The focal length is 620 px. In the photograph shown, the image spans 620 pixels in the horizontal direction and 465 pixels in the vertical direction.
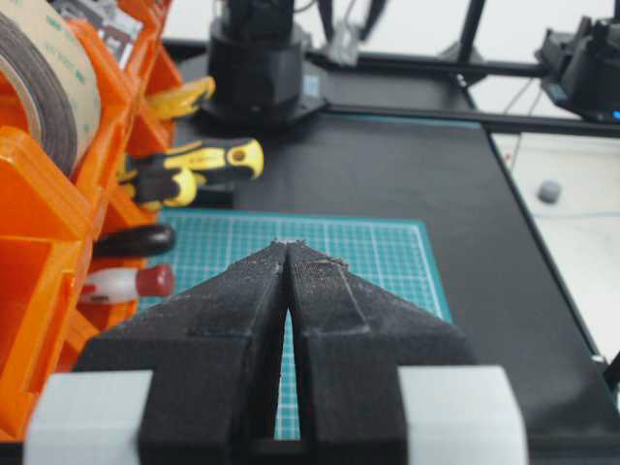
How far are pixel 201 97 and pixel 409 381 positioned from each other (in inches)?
17.46

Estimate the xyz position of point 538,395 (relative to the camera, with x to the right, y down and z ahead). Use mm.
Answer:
(194, 135, 498)

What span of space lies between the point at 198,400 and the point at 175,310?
2.8 centimetres

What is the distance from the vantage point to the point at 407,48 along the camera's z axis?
2.02m

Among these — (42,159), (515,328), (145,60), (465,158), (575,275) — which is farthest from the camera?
(575,275)

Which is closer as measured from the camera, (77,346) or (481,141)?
(77,346)

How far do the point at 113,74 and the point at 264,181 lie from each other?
1.226 feet

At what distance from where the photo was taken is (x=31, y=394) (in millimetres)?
186

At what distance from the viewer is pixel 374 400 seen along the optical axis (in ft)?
0.22

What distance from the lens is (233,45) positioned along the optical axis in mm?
708

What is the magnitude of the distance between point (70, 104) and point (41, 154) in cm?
3.0

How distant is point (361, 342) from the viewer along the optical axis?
76 mm

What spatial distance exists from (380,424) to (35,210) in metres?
0.20

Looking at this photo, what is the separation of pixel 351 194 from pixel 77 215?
18.21 inches

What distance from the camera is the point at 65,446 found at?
0.06 m

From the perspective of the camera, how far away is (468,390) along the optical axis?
6.7 centimetres

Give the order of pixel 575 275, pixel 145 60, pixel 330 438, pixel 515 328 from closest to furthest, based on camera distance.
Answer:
pixel 330 438
pixel 145 60
pixel 515 328
pixel 575 275

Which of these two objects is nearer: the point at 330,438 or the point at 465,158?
the point at 330,438

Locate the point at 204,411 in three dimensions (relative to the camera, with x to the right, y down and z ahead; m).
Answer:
(-0.010, 0.020, 0.066)

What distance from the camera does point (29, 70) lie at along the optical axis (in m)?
0.24

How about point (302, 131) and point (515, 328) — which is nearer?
point (515, 328)

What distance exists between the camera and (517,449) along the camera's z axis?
0.205 feet

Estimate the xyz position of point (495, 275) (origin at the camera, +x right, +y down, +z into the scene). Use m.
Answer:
(0.193, 0.046, 0.604)
